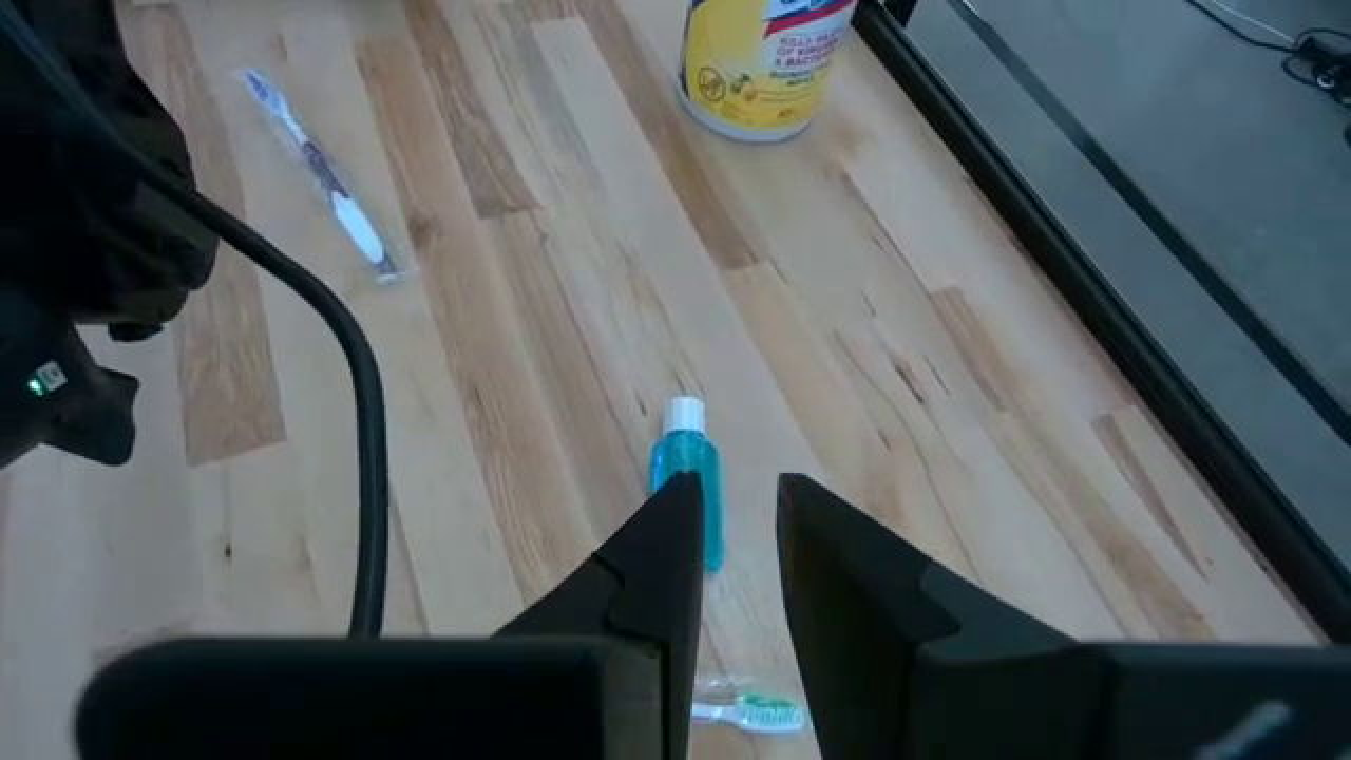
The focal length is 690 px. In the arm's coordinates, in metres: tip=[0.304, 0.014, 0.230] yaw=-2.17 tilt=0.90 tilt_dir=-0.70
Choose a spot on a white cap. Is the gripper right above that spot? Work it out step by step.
White cap: at (687, 408)
Where the gripper would land: (634, 689)
Error right in the picture: about 0.021 m
Error up in the picture: about 0.136 m
Picture right, in the arm's axes = (cos(yaw), sin(yaw)) = (cos(-2.17), sin(-2.17)) = (-0.564, -0.826)
Picture up, in the arm's axes = (-sin(yaw), cos(yaw)) = (0.826, -0.564)
Move = error right * picture right + error up * picture up = 0.021 * (-0.564, -0.826) + 0.136 * (0.826, -0.564) = (0.100, -0.094) m
New position = tip + move = (0.304, 0.014) + (0.100, -0.094) = (0.404, -0.080) m
Length of the move = sqrt(0.100^2 + (-0.094)^2) = 0.137 m
Lined up (within 0.02 m)? 0.137 >= 0.02, so no
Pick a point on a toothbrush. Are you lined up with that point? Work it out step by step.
Toothbrush: at (353, 220)
Where the gripper would land: (634, 689)
Error right in the picture: about -0.182 m
Error up in the picture: about 0.257 m
Picture right, in the arm's axes = (cos(yaw), sin(yaw)) = (cos(-2.17), sin(-2.17)) = (-0.564, -0.826)
Picture up, in the arm's axes = (-sin(yaw), cos(yaw)) = (0.826, -0.564)
Move = error right * picture right + error up * picture up = -0.182 * (-0.564, -0.826) + 0.257 * (0.826, -0.564) = (0.315, 0.005) m
New position = tip + move = (0.304, 0.014) + (0.315, 0.005) = (0.619, 0.019) m
Length of the move = sqrt(0.315^2 + 0.005^2) = 0.315 m
Lined up (within 0.02 m)? 0.315 >= 0.02, so no
